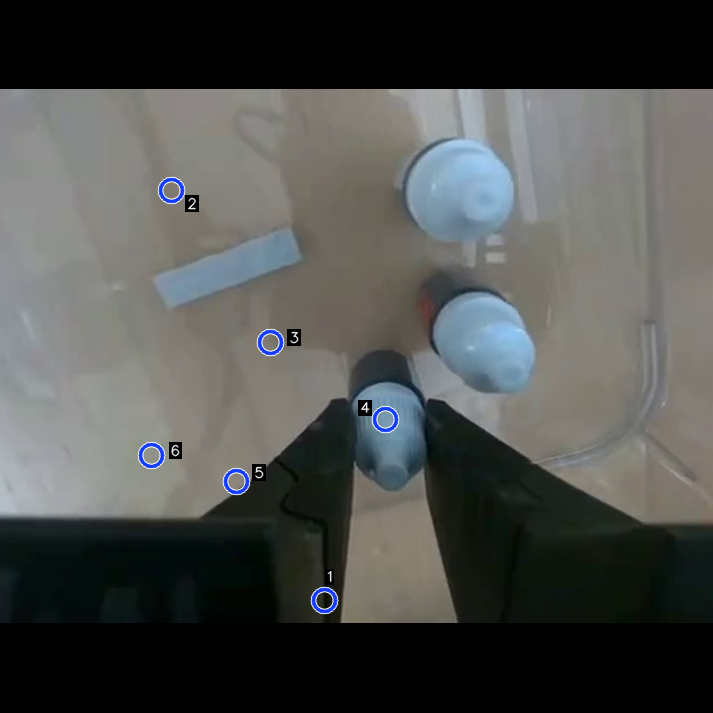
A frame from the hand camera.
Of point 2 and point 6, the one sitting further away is point 6.
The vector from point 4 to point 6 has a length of eighty-two millimetres.
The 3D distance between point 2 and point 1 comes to ninety-eight millimetres.
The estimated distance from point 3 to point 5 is forty-six millimetres.
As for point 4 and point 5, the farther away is point 5.
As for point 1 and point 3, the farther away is point 3.
